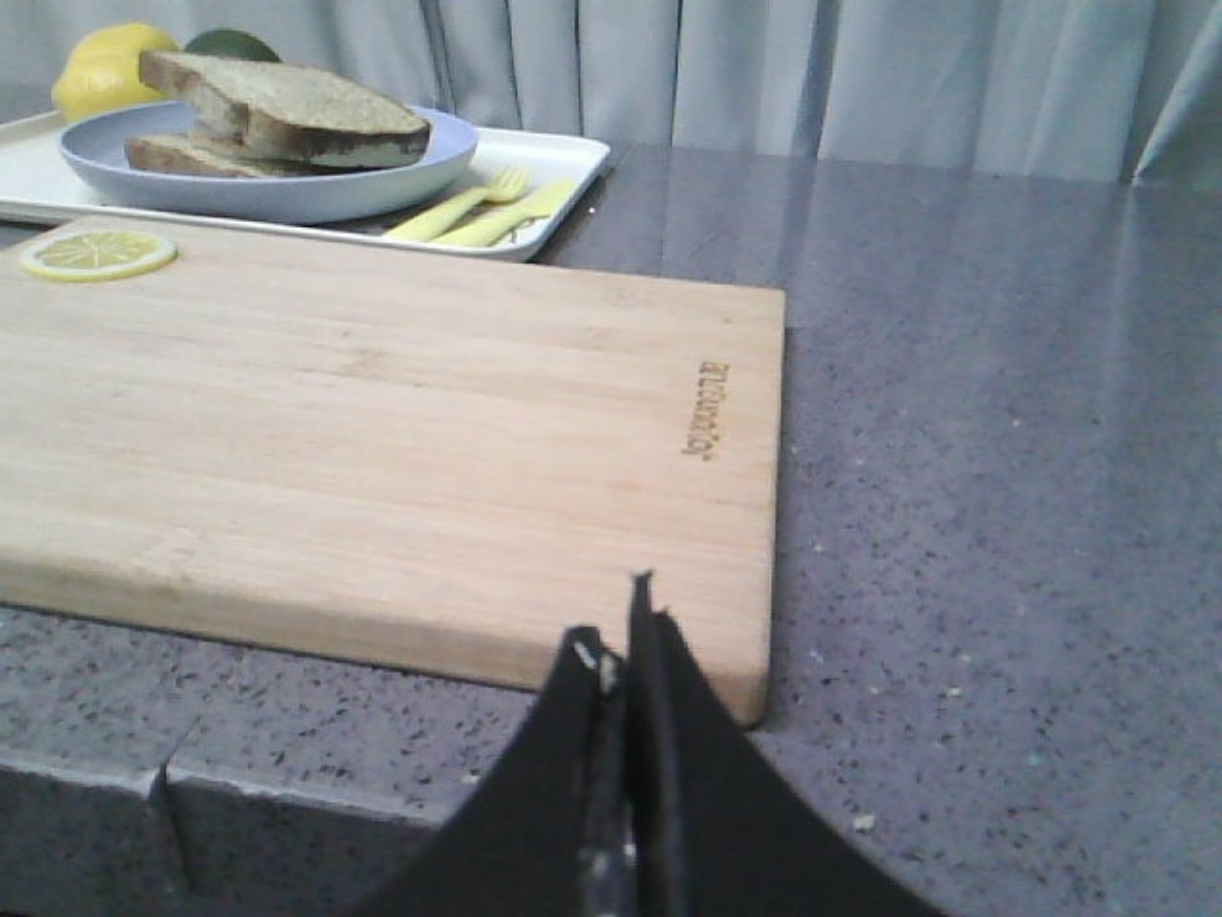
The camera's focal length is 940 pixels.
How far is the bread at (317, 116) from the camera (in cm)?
49.6
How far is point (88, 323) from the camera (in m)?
0.344
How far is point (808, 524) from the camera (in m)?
0.284
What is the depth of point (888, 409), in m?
0.356
